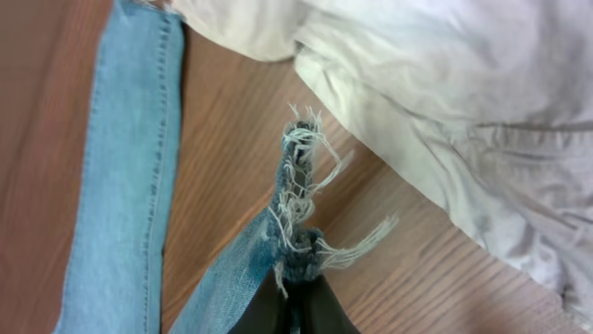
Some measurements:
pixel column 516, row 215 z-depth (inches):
9.7
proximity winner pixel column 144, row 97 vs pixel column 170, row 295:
pixel column 144, row 97
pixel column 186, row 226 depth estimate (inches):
16.3
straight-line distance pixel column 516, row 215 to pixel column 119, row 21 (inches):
18.8
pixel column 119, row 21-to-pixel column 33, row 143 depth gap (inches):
4.7
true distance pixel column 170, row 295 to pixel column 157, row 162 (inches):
8.2
